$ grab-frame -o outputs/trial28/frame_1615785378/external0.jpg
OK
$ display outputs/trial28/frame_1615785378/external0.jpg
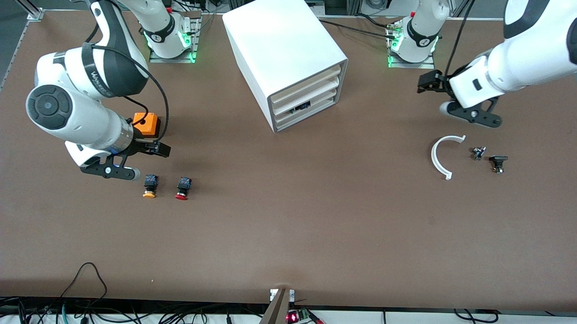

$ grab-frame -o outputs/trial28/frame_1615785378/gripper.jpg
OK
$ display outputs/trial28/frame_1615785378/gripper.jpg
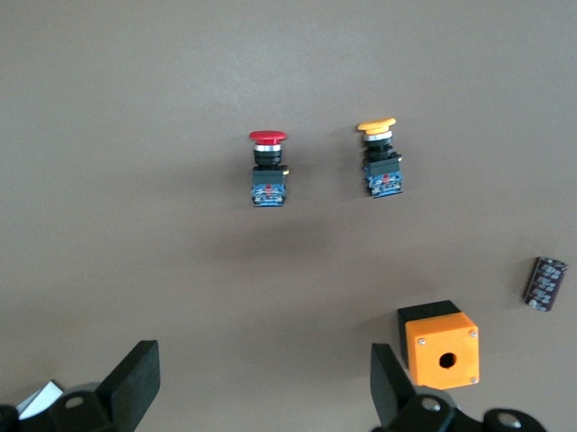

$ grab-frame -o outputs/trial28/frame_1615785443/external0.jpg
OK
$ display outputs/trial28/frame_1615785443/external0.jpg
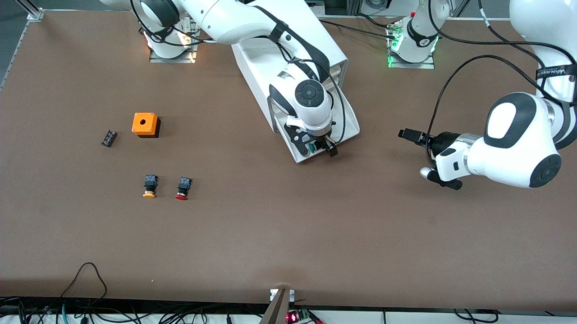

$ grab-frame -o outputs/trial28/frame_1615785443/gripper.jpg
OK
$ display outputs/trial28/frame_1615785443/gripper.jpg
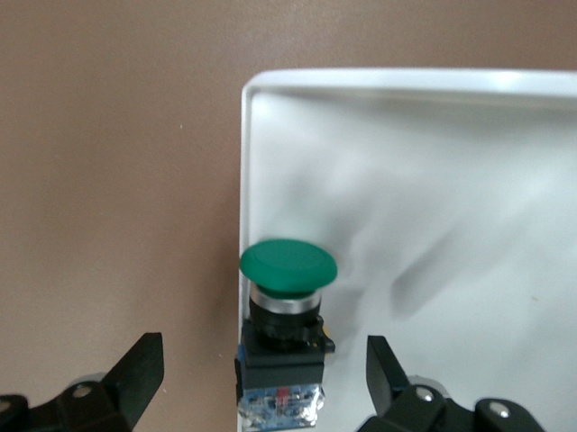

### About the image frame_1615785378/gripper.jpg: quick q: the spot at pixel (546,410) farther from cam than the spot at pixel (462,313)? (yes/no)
yes

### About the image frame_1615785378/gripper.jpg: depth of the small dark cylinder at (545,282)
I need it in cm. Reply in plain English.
That's 43.3 cm.

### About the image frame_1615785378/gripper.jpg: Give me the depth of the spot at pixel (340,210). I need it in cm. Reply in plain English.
It's roughly 42.2 cm from the lens.

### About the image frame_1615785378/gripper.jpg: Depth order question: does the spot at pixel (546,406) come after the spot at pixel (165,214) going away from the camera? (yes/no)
yes

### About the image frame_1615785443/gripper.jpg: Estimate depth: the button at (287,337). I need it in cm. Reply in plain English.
14.9 cm from the camera.

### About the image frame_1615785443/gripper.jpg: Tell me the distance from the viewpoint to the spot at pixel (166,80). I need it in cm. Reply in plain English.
About 21.3 cm.

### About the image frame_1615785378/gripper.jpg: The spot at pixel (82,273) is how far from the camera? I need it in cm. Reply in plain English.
43.1 cm, roughly.

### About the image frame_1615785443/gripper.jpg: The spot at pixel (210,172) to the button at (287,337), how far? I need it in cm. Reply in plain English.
Close to 12.5 cm.

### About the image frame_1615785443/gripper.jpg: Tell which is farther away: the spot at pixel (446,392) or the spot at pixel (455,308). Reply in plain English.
The spot at pixel (455,308).

